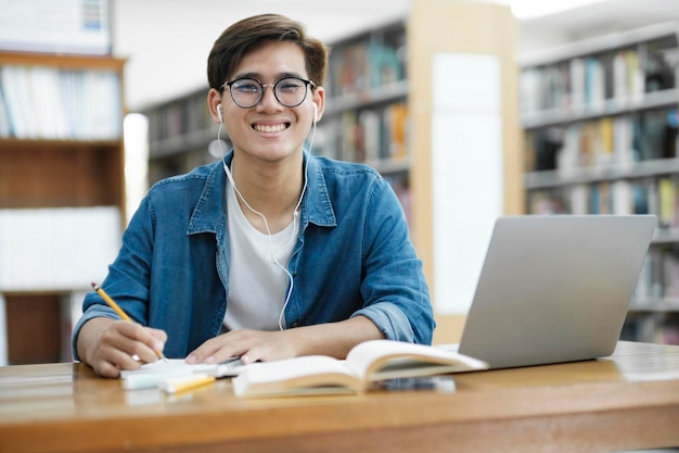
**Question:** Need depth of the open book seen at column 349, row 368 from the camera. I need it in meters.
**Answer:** 1.64 meters

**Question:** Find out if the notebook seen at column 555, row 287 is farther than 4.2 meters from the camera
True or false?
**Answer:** false

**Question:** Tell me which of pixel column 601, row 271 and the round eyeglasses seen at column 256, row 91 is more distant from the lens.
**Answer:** the round eyeglasses seen at column 256, row 91

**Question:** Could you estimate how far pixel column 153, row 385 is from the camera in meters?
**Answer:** 1.65 meters

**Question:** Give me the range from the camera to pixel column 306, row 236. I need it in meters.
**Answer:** 2.20 meters

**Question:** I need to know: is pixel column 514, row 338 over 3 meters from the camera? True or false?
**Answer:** false

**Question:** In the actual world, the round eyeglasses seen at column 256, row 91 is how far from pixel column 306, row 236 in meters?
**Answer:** 0.25 meters

